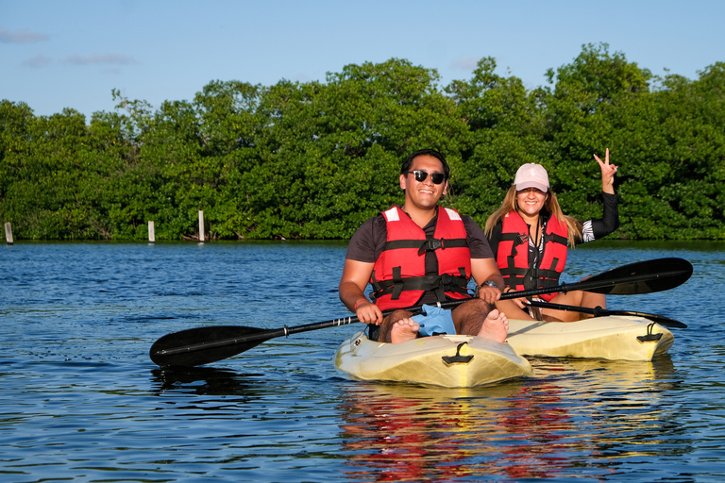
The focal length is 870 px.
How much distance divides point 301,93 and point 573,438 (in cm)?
4381

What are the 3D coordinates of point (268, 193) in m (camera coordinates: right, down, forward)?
(-4.61, -2.34, 42.75)

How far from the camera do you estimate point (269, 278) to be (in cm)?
1705

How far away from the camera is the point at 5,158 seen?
1877 inches

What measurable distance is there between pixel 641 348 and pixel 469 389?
6.45 feet

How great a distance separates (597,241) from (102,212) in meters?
25.2

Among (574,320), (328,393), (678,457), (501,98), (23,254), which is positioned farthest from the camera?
(501,98)

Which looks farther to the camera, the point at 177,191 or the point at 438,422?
the point at 177,191

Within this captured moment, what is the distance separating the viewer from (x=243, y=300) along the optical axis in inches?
496

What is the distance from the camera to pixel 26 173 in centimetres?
4728

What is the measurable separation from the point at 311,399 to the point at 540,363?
2096 mm

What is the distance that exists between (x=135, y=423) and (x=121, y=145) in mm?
45863

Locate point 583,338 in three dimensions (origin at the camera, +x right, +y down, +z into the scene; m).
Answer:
(1.70, 0.74, 6.69)

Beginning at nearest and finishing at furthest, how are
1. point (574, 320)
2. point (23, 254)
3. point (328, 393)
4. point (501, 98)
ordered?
point (328, 393) < point (574, 320) < point (23, 254) < point (501, 98)

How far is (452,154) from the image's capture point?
4150 centimetres

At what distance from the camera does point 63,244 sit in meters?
37.7

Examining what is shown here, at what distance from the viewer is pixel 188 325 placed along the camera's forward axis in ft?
31.3

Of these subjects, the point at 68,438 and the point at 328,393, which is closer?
the point at 68,438

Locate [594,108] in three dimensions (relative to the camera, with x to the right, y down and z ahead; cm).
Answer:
(1099, -629, 4134)

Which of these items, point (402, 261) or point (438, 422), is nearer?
point (438, 422)

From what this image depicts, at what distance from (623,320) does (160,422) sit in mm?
3775

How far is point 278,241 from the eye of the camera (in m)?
43.2

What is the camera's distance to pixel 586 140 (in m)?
38.0
